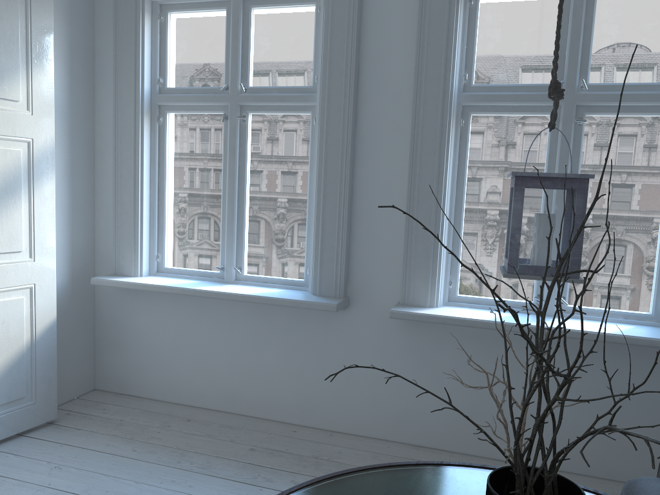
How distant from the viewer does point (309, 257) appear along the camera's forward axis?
3131mm

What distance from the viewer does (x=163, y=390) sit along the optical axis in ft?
11.3

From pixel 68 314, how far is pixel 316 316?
146cm

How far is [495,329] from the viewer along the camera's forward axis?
2.60 m

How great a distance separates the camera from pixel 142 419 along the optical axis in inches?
124

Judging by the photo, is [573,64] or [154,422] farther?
[154,422]

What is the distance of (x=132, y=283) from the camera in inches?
124

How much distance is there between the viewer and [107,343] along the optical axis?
11.6 ft

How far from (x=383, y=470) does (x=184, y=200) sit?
219cm

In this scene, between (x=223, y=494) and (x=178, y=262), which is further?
(x=178, y=262)

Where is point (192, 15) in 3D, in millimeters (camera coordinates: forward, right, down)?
(3226, -777, -1371)

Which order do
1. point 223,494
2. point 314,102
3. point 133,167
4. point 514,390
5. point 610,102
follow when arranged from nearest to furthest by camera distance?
point 223,494, point 610,102, point 514,390, point 314,102, point 133,167

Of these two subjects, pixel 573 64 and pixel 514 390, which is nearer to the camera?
pixel 573 64

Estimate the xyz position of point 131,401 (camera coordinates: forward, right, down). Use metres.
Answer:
(3.42, -1.19, 0.86)

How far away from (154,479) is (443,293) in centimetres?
161

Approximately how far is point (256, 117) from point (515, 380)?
194 cm

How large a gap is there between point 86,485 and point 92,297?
1.35 metres

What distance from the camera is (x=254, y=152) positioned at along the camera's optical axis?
319 cm

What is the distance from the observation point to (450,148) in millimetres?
2789

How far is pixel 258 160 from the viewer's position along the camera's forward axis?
319 centimetres

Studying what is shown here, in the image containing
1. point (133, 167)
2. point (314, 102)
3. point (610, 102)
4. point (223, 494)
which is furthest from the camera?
point (133, 167)

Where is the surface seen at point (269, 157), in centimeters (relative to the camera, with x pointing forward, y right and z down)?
(317, -34, -56)

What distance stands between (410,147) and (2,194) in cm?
195
